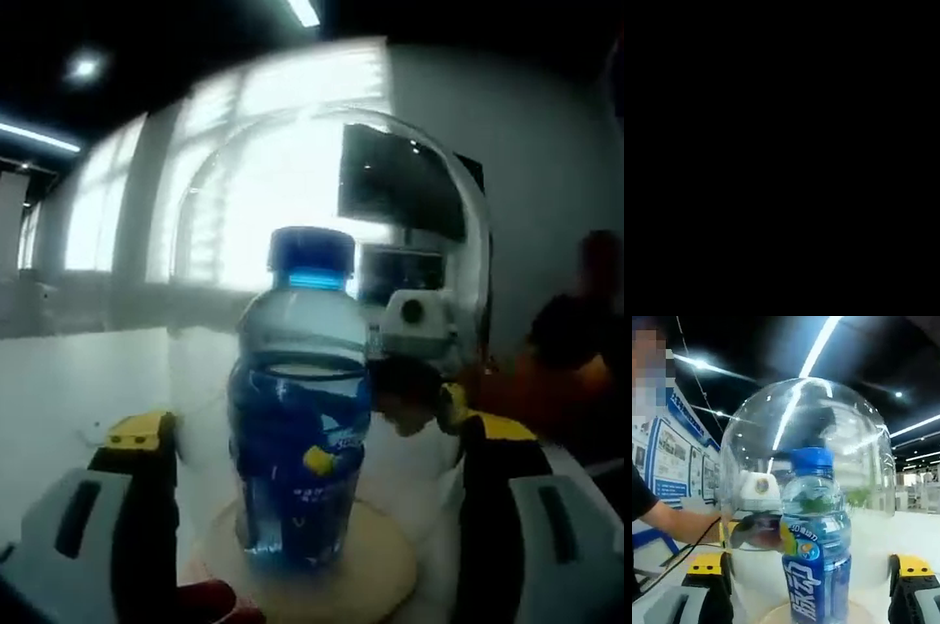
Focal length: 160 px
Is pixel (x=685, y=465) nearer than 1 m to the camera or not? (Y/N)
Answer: N.
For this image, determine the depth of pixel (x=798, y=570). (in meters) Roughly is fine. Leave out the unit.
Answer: 0.1
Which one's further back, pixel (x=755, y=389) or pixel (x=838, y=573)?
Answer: pixel (x=755, y=389)
